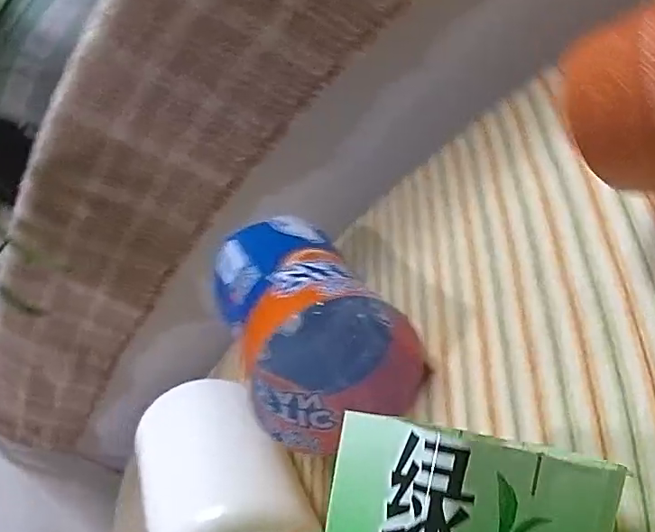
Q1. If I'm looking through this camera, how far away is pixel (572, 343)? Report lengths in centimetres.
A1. 15.3 centimetres, roughly.

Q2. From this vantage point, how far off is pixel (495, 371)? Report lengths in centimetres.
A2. About 17.5 centimetres from the camera.

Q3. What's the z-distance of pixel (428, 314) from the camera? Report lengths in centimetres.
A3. Approximately 22.0 centimetres.

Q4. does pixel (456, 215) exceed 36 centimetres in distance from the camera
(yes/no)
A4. No.

